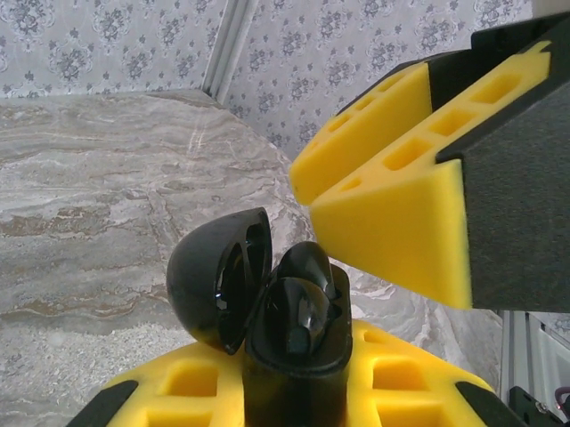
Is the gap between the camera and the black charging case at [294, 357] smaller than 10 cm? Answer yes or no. Yes
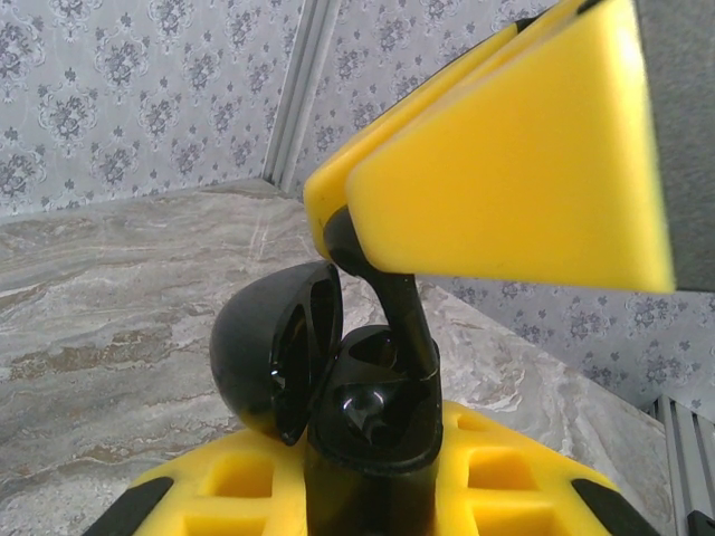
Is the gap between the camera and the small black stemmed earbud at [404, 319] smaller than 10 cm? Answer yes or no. Yes
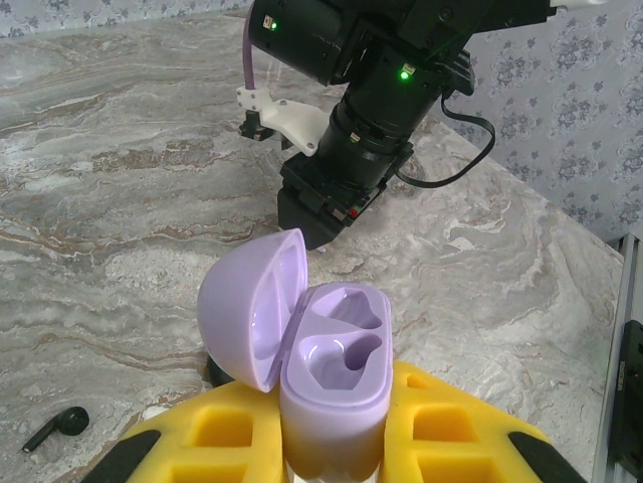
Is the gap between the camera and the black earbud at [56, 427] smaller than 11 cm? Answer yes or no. No
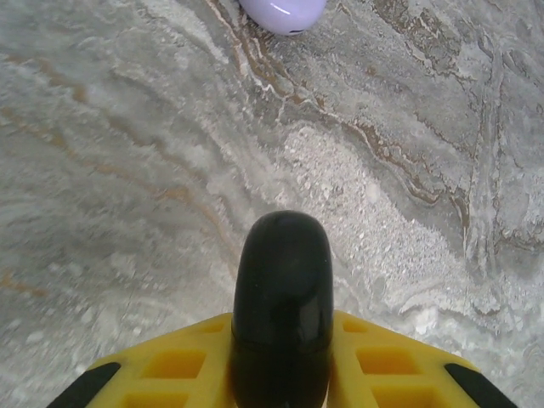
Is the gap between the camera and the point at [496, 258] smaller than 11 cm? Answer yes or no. No
